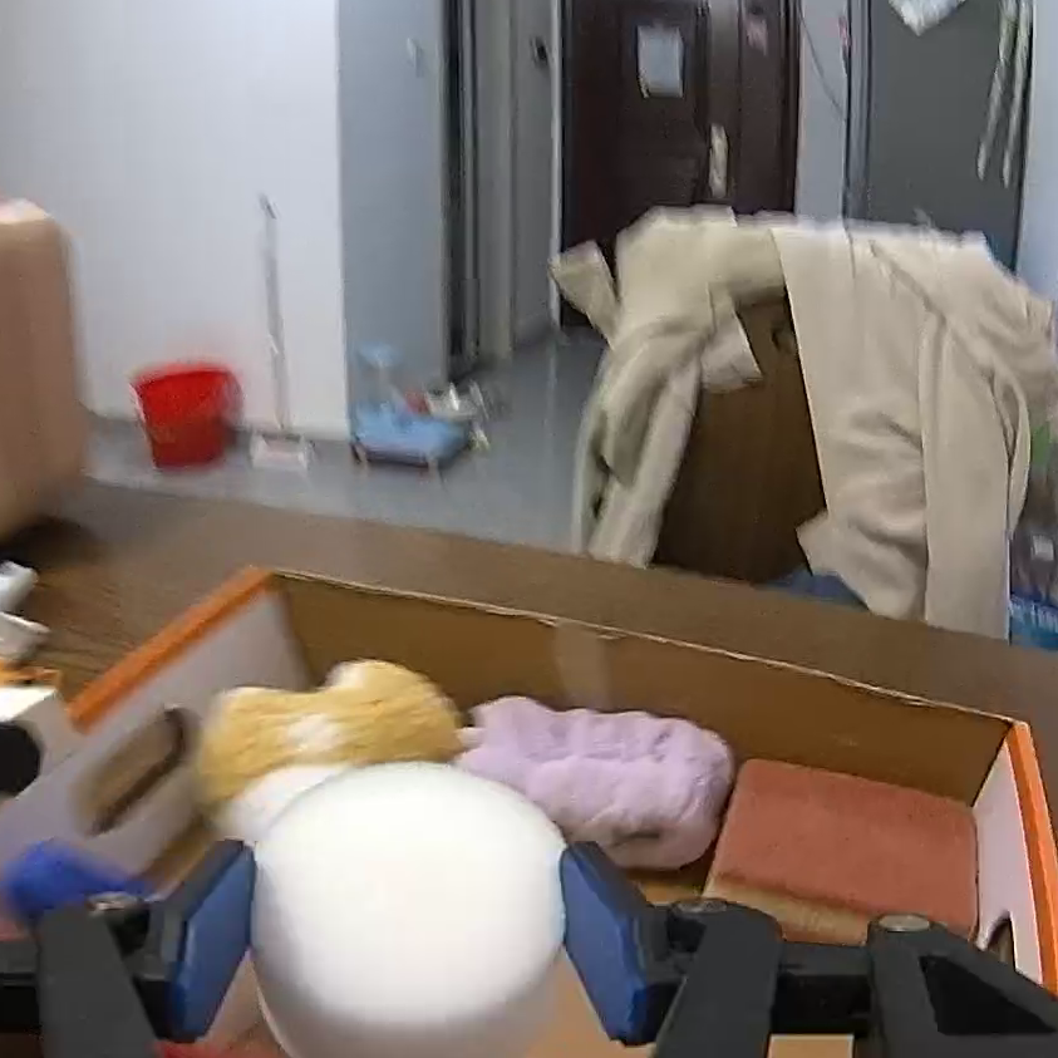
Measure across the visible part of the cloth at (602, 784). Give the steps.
Actual span ≈ 10.3 cm
Endpoints: (460, 761), (725, 805)
Apparent span = sqrt((725 - 460)^2 + (805 - 761)^2) = 269 px
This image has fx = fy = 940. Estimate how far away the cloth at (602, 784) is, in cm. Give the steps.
Distance = focal length * actual span / apparent span = 940 * 10.3 / 269 = 36.0 cm
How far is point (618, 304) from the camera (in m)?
1.036
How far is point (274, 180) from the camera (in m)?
2.587
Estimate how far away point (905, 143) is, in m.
2.198
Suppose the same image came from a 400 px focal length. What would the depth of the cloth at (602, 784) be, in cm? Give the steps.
Distance = focal length * actual span / apparent span = 400 * 10.3 / 269 = 15.3 cm
